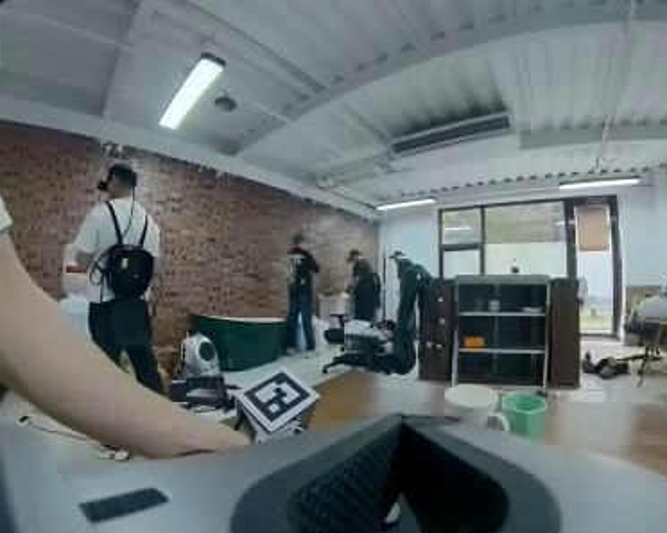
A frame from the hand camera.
From the camera's viewpoint, the farther of the point at x=285, y=261 and the point at x=284, y=422 is the point at x=285, y=261.
Comparing how far the point at x=196, y=383 and the point at x=260, y=189 are from the camera, the nearer is the point at x=196, y=383.
Looking through the camera, the point at x=309, y=174 is about four hundred fifty-six centimetres away.
